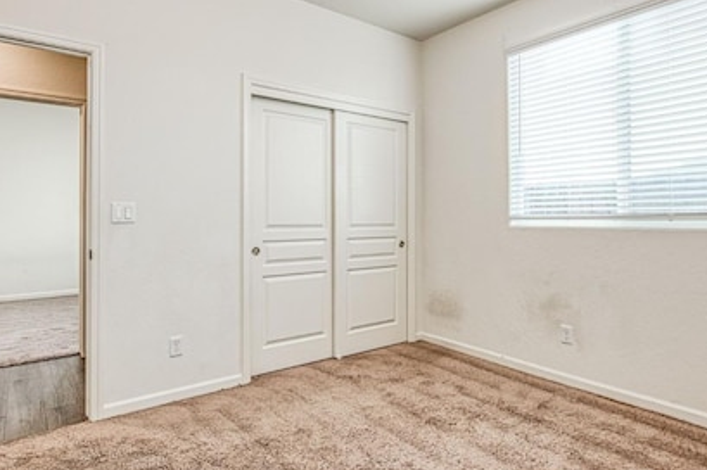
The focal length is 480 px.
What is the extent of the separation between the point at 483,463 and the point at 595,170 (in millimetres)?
1964

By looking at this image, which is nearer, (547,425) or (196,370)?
(547,425)

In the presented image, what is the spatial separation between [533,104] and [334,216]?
69.5 inches

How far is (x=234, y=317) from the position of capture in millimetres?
3383

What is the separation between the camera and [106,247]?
289 cm

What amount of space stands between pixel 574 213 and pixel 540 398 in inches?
48.4

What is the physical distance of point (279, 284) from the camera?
370cm

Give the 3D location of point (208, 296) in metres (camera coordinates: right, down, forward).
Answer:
(-0.93, 0.39, 3.27)

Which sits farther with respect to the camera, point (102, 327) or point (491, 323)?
point (491, 323)

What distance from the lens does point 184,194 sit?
124 inches

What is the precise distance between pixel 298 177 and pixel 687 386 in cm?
286

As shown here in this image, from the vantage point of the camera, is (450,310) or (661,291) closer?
(661,291)

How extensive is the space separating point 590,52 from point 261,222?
8.38ft

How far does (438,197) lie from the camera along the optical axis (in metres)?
4.25

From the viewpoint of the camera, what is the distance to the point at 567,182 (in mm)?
3259

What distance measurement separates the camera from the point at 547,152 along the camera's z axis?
338 centimetres

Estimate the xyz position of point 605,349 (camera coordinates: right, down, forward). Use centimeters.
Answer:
(161, 72, 303)

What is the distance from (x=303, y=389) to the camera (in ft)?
10.9

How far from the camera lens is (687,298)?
8.58 feet

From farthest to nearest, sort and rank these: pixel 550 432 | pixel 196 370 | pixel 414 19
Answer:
1. pixel 414 19
2. pixel 196 370
3. pixel 550 432

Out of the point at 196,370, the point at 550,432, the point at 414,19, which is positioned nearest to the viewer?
the point at 550,432

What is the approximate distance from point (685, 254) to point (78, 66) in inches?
184

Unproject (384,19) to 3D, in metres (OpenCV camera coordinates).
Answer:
(0.26, -1.79, 3.89)
